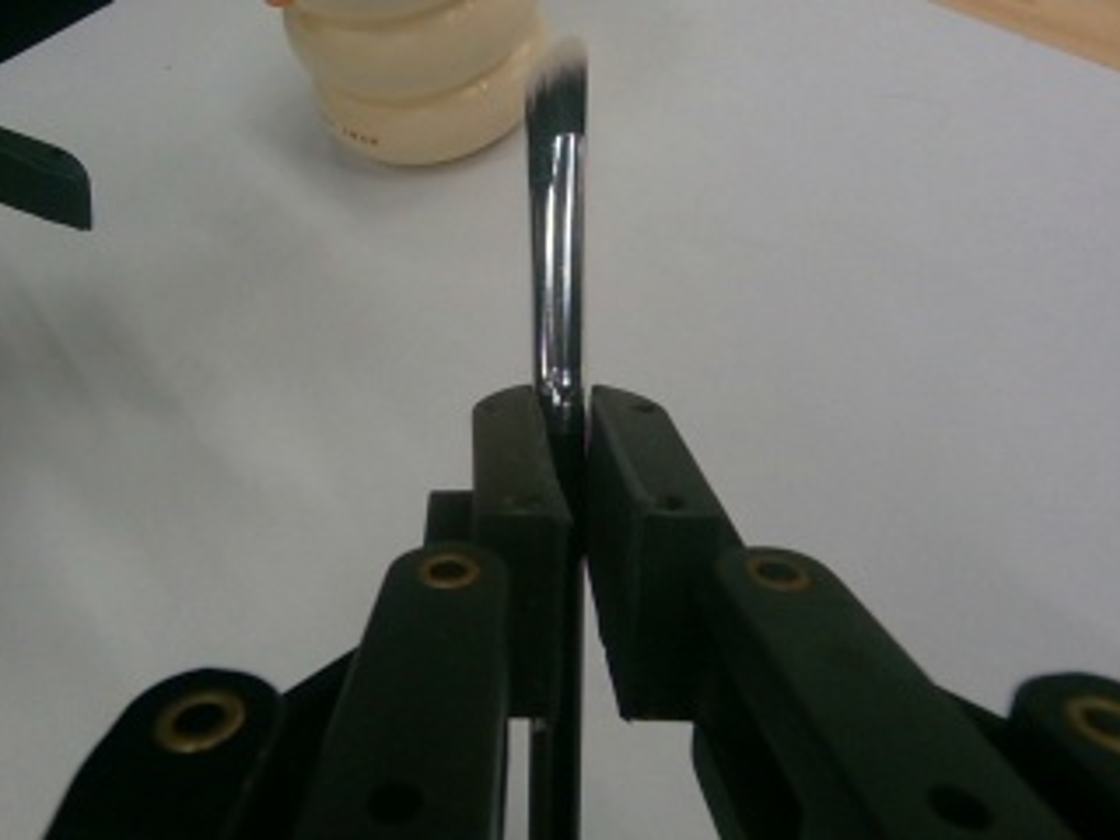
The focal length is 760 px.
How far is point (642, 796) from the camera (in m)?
0.189
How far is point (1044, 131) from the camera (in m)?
0.272
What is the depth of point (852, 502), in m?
0.217
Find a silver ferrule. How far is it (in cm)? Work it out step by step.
Position in the image: (551, 190)
Edges: (558, 138), (558, 432)
Size in pixels = 432 − 138 = 294 px
True size ≈ 3.5 cm
Distance from the camera = focal length × true size ÷ size in pixels = 760 × 3.5 ÷ 294 = 9.0 cm
